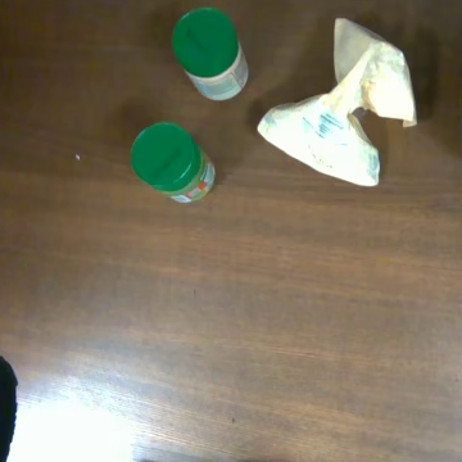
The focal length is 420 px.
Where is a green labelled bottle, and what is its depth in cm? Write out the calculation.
Pixel: (172, 164)
Edges: (141, 132), (205, 196)
Span in the image = √((205 − 141)² + (196 − 132)²) = 91 px
Real span ≈ 9.6 cm
Depth = focal length × real span ÷ span in the image = 420 × 9.6 ÷ 91 = 44.3 cm
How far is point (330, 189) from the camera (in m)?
0.469
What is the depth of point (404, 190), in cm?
45.8
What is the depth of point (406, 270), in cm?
44.7
